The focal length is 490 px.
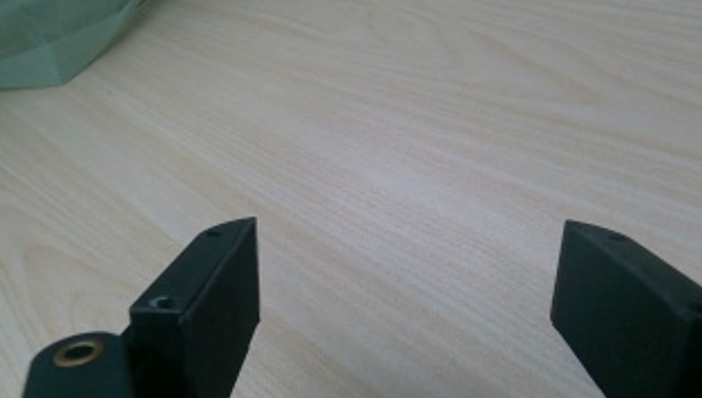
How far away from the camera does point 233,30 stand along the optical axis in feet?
0.875

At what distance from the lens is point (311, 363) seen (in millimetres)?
139

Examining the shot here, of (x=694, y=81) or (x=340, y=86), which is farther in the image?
(x=340, y=86)

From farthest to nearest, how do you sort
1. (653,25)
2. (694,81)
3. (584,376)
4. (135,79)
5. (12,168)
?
(135,79) > (12,168) > (653,25) > (694,81) > (584,376)

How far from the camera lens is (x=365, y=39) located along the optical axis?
0.237 metres

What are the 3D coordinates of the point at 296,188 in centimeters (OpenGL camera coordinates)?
(-2.0, 0.4, -18.3)

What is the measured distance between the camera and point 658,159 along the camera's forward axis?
0.159 metres

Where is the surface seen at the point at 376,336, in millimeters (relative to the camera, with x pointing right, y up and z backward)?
(8, -40, -140)

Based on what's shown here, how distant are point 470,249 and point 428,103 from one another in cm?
7.2

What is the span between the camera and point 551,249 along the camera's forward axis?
14.6 cm

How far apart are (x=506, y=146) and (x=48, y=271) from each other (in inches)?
6.91

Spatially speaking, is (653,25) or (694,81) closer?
(694,81)

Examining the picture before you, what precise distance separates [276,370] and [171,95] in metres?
0.156

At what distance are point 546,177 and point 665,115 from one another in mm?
51

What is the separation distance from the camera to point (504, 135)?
0.179 meters

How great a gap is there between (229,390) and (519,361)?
0.081 m

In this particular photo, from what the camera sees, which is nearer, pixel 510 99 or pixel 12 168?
pixel 510 99

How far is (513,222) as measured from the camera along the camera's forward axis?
0.509ft

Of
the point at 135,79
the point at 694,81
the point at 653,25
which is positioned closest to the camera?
the point at 694,81

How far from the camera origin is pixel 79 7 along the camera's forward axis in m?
0.259

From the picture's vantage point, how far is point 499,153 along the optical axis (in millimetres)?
174

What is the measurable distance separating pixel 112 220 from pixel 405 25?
0.158 meters

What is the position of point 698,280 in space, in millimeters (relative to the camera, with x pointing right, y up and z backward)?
(96, -23, -131)
